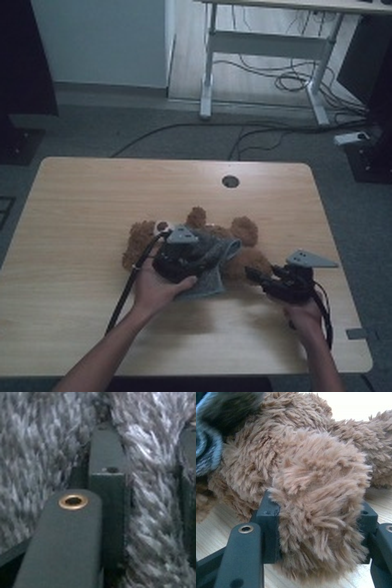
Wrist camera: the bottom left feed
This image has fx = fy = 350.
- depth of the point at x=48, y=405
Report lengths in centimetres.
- 11.8 cm
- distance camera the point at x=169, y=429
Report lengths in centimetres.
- 9.8 cm
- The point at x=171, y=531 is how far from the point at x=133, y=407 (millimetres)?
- 37 mm
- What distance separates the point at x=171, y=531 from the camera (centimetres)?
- 9.1 cm
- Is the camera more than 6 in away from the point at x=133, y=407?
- No
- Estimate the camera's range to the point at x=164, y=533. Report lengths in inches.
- 3.6 in
